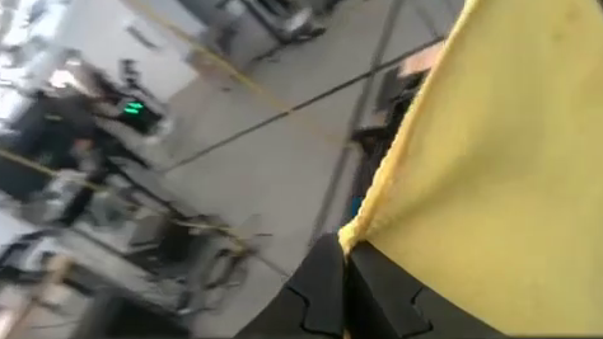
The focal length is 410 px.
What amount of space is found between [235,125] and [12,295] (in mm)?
2626

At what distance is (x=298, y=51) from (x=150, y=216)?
250.5 cm

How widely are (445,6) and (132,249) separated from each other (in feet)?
9.778

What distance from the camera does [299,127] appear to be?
133.75 inches

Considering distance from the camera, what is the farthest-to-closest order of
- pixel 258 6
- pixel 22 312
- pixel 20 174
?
pixel 258 6
pixel 20 174
pixel 22 312

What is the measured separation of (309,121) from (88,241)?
1912mm

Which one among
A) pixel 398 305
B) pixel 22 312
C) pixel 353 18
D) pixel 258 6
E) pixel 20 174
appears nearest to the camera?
pixel 398 305

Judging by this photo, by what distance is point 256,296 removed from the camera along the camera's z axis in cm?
234.0

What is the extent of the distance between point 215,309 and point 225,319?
169 millimetres

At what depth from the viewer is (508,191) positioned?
128 millimetres

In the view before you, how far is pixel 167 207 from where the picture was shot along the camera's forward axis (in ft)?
11.063

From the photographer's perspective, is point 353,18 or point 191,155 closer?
point 353,18

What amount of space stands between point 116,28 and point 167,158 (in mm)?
1681

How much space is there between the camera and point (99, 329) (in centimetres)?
221.6

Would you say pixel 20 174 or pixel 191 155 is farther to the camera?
pixel 191 155

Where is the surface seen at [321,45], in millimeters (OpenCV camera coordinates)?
(205, -1288, 4302)

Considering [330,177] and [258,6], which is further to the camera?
[258,6]

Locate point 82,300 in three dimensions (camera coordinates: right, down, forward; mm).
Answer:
(-1355, 809, 2504)

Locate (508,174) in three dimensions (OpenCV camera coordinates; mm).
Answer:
(65, 2, 129)

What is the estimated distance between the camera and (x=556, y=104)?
0.133m

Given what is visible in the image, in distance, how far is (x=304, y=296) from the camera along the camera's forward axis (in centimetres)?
7.0

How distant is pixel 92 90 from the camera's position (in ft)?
15.581

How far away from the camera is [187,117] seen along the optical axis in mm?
6004
